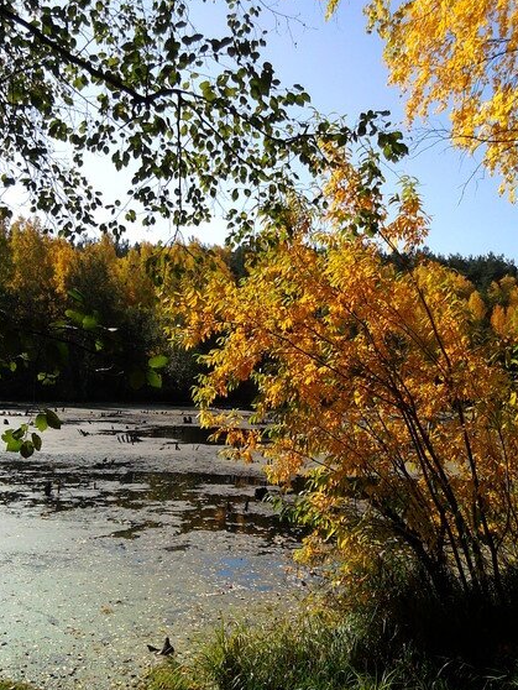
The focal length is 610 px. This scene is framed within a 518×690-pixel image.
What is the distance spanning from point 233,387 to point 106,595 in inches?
150

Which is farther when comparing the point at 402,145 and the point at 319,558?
the point at 319,558

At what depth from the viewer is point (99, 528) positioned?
1046cm

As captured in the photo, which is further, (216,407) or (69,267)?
(69,267)

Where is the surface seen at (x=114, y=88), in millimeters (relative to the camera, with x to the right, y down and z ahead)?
(-830, -1473, 3499)

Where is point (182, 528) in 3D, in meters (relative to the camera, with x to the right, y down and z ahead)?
(-1.31, 3.14, 10.54)

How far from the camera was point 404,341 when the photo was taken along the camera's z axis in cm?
495

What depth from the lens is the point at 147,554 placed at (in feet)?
29.8

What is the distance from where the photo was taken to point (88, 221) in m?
4.00

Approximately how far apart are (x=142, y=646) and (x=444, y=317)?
4.20 metres

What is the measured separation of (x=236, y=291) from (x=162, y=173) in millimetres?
1567

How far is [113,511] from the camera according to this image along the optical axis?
38.6ft

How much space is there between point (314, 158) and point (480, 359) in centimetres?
220

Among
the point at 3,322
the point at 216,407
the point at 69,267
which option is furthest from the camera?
the point at 69,267

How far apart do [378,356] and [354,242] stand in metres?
0.89

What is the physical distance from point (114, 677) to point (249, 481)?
10.3m

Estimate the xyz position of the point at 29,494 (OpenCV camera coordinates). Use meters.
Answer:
(-4.85, 3.14, 12.97)

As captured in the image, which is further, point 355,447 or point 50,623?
point 50,623

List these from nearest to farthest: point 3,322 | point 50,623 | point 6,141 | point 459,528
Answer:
point 3,322 < point 6,141 < point 459,528 < point 50,623

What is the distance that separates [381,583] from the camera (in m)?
5.11

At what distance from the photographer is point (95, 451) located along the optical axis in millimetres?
19358

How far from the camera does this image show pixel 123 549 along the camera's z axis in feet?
30.4

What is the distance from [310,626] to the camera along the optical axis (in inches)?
215
